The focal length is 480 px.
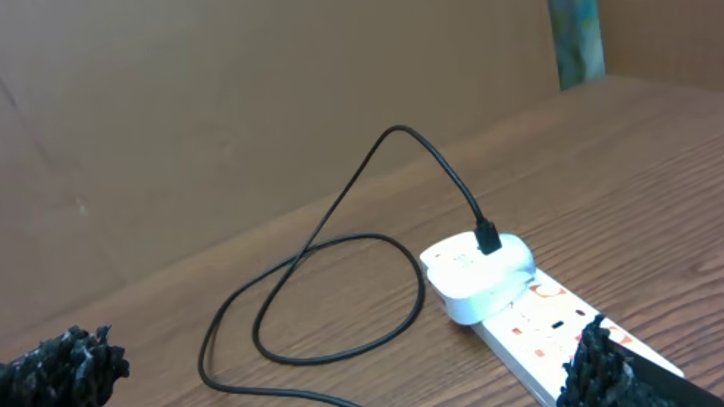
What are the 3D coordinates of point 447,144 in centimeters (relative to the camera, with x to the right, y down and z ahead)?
(12.2, -8.5, 68.8)

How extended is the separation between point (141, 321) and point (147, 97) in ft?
0.850

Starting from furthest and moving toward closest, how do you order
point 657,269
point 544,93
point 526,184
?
point 544,93
point 526,184
point 657,269

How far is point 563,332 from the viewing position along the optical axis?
297 mm

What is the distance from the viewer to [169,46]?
541mm

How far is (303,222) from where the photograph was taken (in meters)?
0.603

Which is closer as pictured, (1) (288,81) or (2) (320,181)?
(1) (288,81)

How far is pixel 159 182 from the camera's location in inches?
23.21

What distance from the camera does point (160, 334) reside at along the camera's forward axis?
0.486m

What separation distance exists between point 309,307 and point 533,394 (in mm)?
216

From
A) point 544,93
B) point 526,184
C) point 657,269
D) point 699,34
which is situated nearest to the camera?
point 657,269

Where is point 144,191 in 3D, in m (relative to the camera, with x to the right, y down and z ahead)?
(-0.274, -0.015, 0.588)

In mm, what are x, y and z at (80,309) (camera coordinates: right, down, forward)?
(-364, 136, 601)

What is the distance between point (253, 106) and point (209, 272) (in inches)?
8.34

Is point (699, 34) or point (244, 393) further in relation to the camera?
point (699, 34)

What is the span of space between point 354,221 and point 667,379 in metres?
0.490

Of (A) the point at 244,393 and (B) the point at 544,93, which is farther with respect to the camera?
(B) the point at 544,93

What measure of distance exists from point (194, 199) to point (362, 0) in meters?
0.330

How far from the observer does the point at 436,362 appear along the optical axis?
0.340 metres

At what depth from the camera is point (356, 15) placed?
590mm

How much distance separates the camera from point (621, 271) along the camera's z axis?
0.365 metres

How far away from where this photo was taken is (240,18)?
1.814 ft

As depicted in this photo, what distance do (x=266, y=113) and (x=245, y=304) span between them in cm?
24.6
